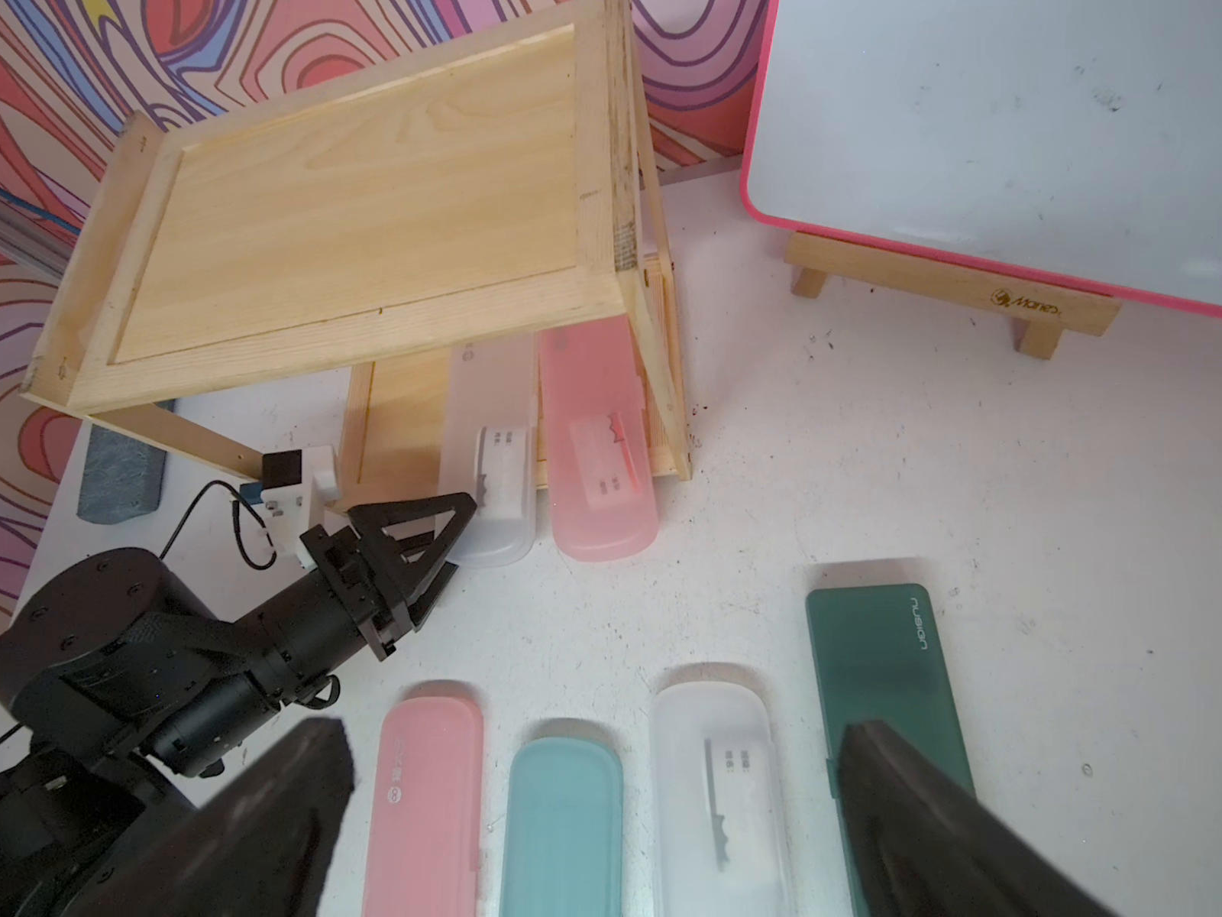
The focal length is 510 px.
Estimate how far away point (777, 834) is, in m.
0.299
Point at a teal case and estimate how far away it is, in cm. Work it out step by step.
Pixel: (562, 819)
Opposite edges: (506, 827), (621, 828)
Apparent size = sqrt((621 - 506)^2 + (828 - 827)^2) = 115 px
Actual size ≈ 7.6 cm
Distance from the camera = focal length * actual size / apparent size = 510 * 7.6 / 115 = 33.7 cm
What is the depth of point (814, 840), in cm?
30.1
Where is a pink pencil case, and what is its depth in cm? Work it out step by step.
Pixel: (430, 753)
Opposite edges: (373, 805), (480, 809)
Apparent size = sqrt((480 - 373)^2 + (809 - 805)^2) = 107 px
Actual size ≈ 7.8 cm
Distance from the camera = focal length * actual size / apparent size = 510 * 7.8 / 107 = 37.2 cm
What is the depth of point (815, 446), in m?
0.377
